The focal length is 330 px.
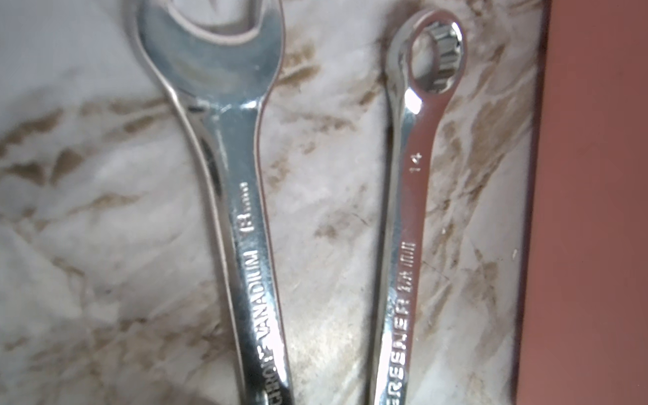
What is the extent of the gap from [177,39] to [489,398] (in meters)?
0.157

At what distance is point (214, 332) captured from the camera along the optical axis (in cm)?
8.2

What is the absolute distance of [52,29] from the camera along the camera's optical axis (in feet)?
0.213

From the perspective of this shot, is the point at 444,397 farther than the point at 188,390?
Yes

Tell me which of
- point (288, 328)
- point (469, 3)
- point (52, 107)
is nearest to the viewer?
point (52, 107)

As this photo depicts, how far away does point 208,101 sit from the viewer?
0.261 feet

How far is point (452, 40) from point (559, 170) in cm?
5.9

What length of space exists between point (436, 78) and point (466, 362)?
0.094 m

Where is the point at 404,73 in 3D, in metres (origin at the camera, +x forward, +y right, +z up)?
(0.104, 0.021, 0.033)

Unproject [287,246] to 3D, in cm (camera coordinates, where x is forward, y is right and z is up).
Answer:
(9.2, -1.1, -1.2)

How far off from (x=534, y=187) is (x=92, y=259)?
5.80 inches

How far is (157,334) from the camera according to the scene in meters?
0.076

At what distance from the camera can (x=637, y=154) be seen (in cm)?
11.6

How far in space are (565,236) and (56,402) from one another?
162 mm

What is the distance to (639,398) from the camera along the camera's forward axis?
0.111 meters

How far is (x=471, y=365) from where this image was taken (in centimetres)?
13.0

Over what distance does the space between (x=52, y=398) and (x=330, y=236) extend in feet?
0.262

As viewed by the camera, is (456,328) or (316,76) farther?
(456,328)

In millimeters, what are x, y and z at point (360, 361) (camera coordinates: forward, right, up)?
(105, 11, -48)

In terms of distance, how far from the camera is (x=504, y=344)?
5.41 inches

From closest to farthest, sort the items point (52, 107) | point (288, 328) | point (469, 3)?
point (52, 107), point (288, 328), point (469, 3)

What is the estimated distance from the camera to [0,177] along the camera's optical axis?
6.0 centimetres

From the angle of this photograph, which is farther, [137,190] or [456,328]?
[456,328]
